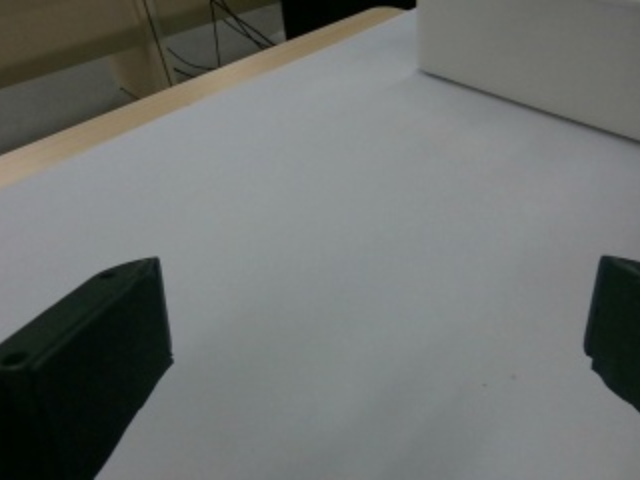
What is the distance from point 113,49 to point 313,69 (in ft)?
4.501

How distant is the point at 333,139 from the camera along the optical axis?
0.357m

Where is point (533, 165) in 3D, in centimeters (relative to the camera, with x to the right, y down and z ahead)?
(15.7, -5.5, 31.2)

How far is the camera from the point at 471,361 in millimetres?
204

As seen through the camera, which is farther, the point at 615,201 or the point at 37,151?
the point at 37,151

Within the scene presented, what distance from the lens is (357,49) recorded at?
19.67 inches

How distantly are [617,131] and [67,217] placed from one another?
404mm

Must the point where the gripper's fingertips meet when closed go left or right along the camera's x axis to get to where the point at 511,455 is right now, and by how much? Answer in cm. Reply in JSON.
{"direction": "right", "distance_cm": 6.3}

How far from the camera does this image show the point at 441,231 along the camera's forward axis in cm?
27.0

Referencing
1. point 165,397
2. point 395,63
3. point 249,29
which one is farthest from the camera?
point 249,29

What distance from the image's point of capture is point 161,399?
20.2 cm

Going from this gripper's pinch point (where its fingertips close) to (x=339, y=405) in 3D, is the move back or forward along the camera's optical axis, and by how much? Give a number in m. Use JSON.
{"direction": "forward", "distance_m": 0.081}

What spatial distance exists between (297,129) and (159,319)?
1.012ft

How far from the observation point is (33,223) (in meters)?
0.302

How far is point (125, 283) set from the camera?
78mm

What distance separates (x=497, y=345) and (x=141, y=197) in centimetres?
25.3

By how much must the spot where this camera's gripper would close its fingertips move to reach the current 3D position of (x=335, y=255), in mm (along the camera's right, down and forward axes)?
(-6, 2, 149)

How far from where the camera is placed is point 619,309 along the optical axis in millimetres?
84

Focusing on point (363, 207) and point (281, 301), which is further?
point (363, 207)

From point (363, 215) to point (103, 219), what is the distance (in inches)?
6.93

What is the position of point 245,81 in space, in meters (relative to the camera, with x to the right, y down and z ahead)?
(-0.076, -0.163, 0.449)

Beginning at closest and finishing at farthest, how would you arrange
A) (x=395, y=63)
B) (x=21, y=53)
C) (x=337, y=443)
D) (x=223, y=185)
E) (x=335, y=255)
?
(x=337, y=443), (x=335, y=255), (x=223, y=185), (x=395, y=63), (x=21, y=53)

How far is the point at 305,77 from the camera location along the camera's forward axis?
45.0 centimetres

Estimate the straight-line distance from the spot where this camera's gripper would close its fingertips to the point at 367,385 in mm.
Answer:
105

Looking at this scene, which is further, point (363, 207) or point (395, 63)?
point (395, 63)

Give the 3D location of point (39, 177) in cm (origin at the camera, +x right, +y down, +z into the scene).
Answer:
(-21.5, -4.8, 34.2)

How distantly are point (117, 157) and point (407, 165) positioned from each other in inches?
9.13
